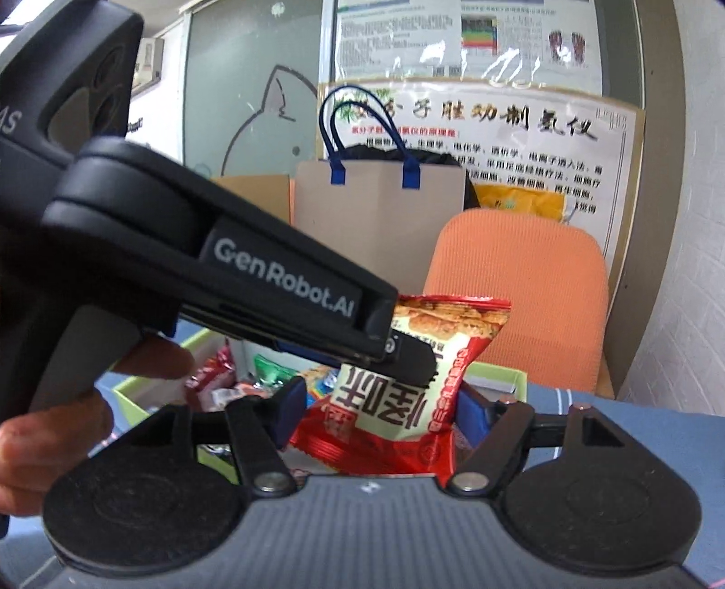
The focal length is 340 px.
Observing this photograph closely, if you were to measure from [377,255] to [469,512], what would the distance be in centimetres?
75.4

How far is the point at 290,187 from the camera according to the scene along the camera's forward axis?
81.0 centimetres

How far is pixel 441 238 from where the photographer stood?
0.630m

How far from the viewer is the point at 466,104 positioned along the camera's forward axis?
0.781m

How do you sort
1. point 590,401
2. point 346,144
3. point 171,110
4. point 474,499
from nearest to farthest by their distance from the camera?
1. point 474,499
2. point 590,401
3. point 346,144
4. point 171,110

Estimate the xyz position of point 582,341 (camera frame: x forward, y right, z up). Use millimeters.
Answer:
(531, 382, -70)

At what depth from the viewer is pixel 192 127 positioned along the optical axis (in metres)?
1.255

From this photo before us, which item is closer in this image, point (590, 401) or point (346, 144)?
point (590, 401)

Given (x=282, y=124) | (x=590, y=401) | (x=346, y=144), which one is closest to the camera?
(x=590, y=401)

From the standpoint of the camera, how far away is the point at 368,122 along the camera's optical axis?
90.9 centimetres

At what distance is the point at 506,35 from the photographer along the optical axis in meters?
0.636

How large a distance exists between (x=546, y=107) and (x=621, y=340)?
2.315 ft

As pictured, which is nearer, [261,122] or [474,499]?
[474,499]

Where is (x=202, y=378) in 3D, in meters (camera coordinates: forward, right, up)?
(0.255, -0.145, -0.063)

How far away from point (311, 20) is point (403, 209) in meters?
0.823

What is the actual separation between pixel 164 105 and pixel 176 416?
6.287ft

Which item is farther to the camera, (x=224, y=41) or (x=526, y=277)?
(x=224, y=41)

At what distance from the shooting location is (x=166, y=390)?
0.237 m

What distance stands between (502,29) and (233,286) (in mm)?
1001

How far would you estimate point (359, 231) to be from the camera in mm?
784

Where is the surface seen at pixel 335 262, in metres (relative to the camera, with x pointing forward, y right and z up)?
(0.071, -0.008, 0.009)

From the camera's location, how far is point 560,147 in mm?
714

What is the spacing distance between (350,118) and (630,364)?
1166 millimetres
